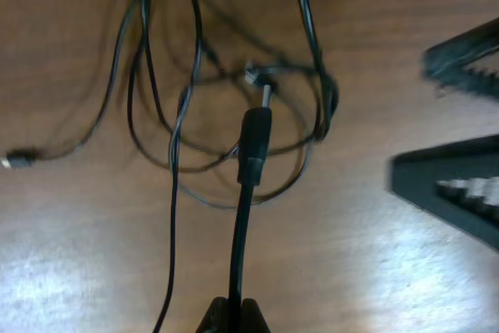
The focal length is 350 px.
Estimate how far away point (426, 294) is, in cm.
35.7
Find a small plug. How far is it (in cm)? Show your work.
Location: (19, 159)
Endpoints: (0, 160), (37, 156)
Span in pixels = sqrt((37 - 0)^2 + (160 - 156)^2) = 37 px
True span ≈ 3.1 cm
Distance from the camera = focal length * true span / span in pixels = 350 * 3.1 / 37 = 29.3 cm
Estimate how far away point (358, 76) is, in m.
0.27
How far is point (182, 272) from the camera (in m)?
0.33
